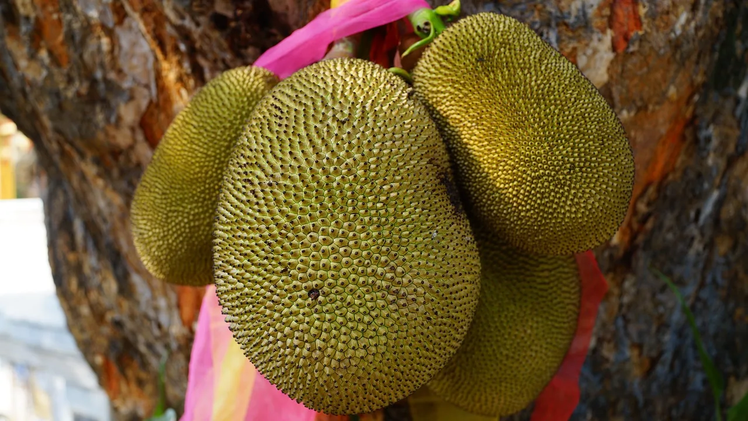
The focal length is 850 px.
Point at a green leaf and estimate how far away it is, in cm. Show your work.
Position in the image: (700, 348)
Opposite edges: (652, 268), (736, 418)
Size in pixels = sqrt((736 - 652)^2 + (418 - 268)^2) = 172 px
True size: about 23.1 cm
Depth = focal length * true size / size in pixels = 850 * 23.1 / 172 = 114.2 cm
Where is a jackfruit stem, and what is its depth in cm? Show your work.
Position in the image: (424, 27)
Opposite edges: (404, 56), (433, 10)
Size in pixels = sqrt((433 - 404)^2 + (56 - 10)^2) = 54 px
True size: about 6.2 cm
Depth = focal length * true size / size in pixels = 850 * 6.2 / 54 = 97.6 cm
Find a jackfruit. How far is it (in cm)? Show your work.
Position in the image: (346, 241)
Opposite edges: (331, 61), (357, 412)
Size in pixels = sqrt((357 - 331)^2 + (412 - 61)^2) = 352 px
True size: about 33.0 cm
Depth = focal length * true size / size in pixels = 850 * 33.0 / 352 = 79.7 cm
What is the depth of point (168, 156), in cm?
102.0
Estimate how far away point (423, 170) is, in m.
0.834
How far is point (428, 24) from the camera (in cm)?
95.7
